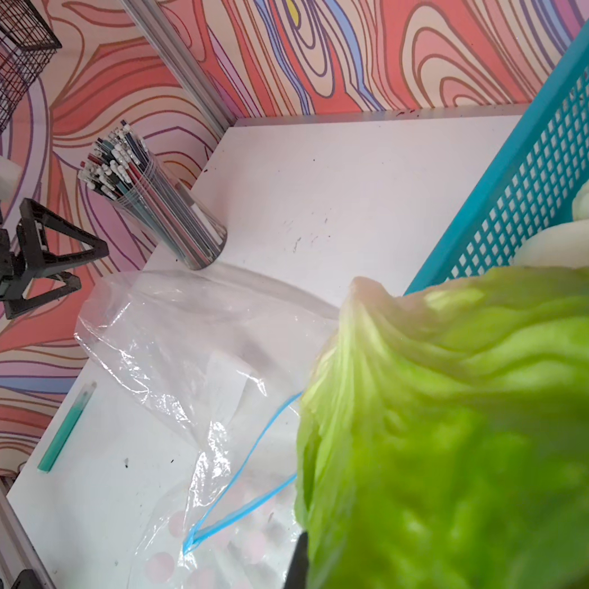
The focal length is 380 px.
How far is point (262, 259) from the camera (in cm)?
53.5
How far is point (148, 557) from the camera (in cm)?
41.8
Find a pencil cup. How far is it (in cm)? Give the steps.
Pixel: (160, 202)
Edges: (133, 180), (220, 253)
Size in pixels = √((220 - 133)² + (253 - 180)²) = 114 px
Actual size ≈ 14.8 cm
Depth = focal length · actual size / size in pixels = 380 · 14.8 / 114 = 49.3 cm
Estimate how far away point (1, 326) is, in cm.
57.5
